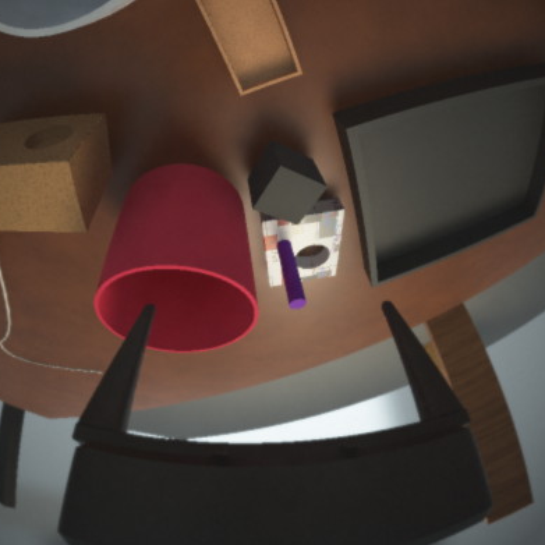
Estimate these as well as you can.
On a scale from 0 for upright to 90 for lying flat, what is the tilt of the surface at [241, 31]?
90 deg
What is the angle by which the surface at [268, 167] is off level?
90 deg
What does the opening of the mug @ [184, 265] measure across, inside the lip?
0.092 metres
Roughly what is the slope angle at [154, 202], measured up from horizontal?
90 deg
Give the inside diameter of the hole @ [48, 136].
0.031 metres
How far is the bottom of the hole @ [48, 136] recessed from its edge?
0.008 metres
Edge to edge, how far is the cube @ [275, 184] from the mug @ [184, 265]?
0.011 metres
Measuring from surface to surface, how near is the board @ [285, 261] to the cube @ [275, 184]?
0.009 metres
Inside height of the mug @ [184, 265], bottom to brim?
0.085 metres
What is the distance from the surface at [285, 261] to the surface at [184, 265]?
0.103 metres
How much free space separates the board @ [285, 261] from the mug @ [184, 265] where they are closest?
0.011 metres
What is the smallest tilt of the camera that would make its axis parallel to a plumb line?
52 deg
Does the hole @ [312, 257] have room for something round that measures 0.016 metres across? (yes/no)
yes
